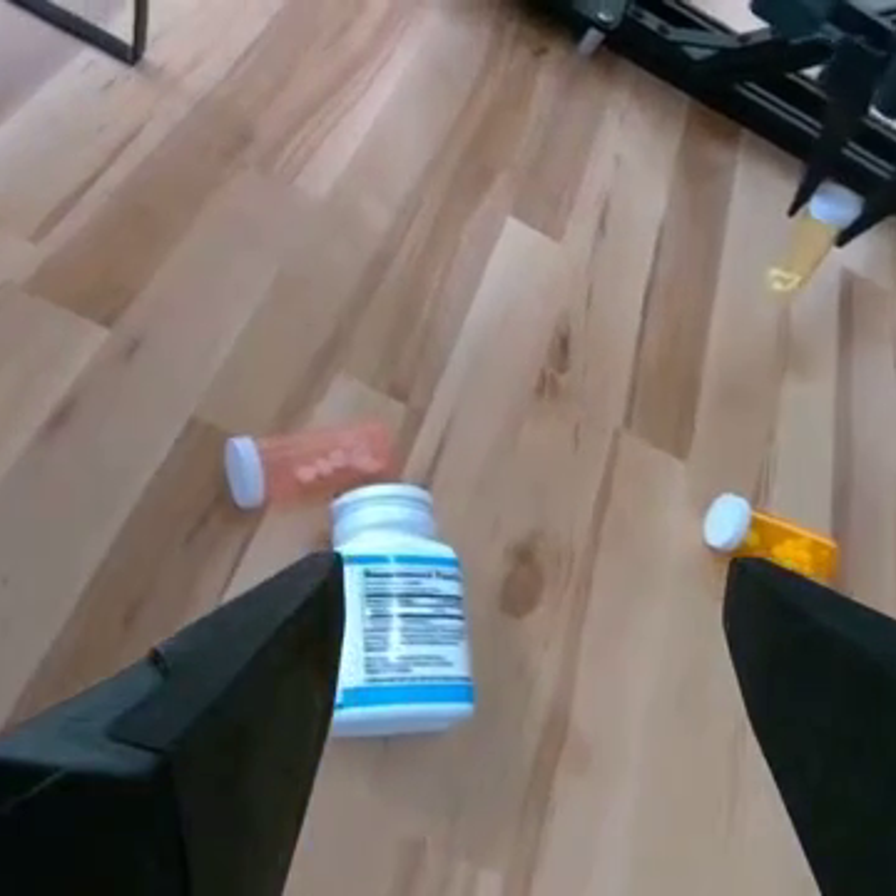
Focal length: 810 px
Operator: If this photo were flipped top-to-bottom, would the white plastic pill bottle seen at <404, 695> appear to the left or right of the cap seen at <242, 461>?
A) right B) left
Robot: A
Operator: Suppose a coordinate system puts the cap seen at <242, 461> at a higher x than the white plastic pill bottle seen at <404, 695>. Toward which image side, left or right, does x increase?
A) right B) left
Robot: B
Operator: If this photo were flipped upside down, would the white plastic pill bottle seen at <404, 695> appear above the cap seen at <242, 461>?
A) yes B) no
Robot: A
